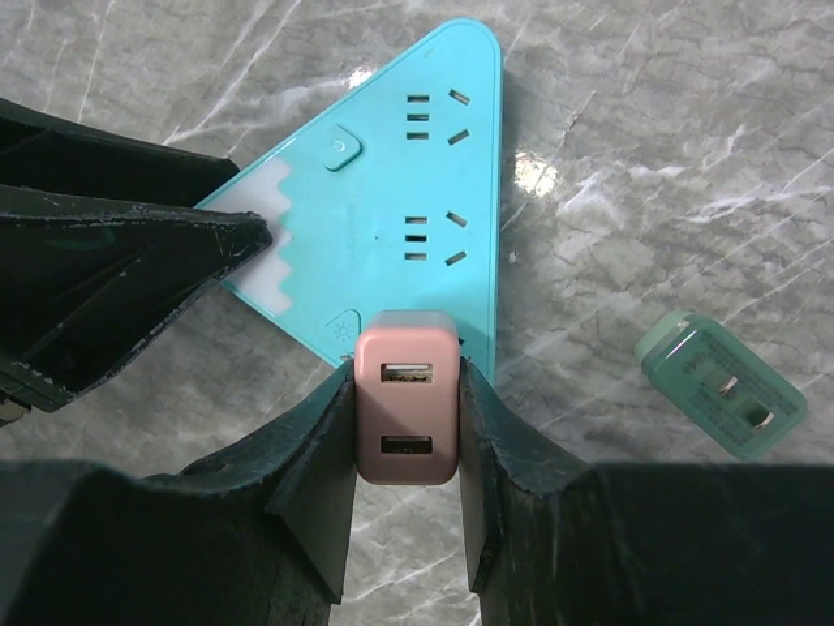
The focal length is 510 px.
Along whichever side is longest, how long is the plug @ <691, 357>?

about 53 mm

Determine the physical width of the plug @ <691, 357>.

about 26 mm

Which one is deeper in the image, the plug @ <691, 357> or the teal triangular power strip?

the teal triangular power strip

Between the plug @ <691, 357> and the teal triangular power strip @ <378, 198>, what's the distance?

about 114 mm

